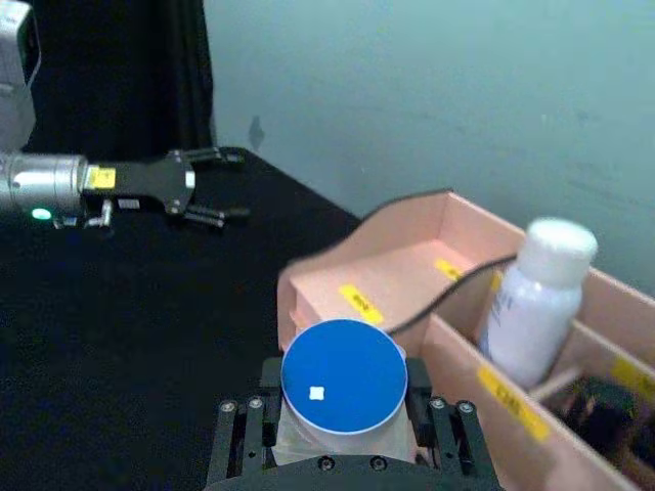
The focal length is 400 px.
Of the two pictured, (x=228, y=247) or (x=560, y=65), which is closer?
(x=560, y=65)

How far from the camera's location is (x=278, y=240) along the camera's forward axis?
1.873ft

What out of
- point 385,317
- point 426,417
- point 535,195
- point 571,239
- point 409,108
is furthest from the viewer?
point 409,108

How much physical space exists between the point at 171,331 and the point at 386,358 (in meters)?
0.311

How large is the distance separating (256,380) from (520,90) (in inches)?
14.55

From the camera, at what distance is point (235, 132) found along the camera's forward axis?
0.935m

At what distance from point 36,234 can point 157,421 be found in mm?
380

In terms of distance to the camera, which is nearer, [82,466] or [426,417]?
[426,417]

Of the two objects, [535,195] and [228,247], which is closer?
[535,195]

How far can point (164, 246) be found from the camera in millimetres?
537

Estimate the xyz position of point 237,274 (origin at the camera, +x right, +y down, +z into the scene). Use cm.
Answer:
(-10.7, 3.5, 49.3)

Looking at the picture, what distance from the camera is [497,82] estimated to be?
403 mm

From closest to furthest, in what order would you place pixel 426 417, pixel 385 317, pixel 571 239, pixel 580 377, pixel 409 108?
pixel 426 417 < pixel 571 239 < pixel 580 377 < pixel 385 317 < pixel 409 108

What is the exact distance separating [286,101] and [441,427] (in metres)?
0.690

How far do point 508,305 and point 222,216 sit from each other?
0.841 ft

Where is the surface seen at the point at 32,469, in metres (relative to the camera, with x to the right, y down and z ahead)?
(-0.206, 0.157, 0.281)

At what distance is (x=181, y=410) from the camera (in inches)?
12.84

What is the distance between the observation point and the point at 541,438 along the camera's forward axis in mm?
220

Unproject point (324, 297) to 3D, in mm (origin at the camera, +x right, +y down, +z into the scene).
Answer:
(0, 42, 331)

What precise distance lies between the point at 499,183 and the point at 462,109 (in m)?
0.092

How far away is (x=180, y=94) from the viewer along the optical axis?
0.925 metres

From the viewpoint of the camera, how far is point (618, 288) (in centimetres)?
27.5

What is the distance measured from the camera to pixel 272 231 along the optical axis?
590 millimetres
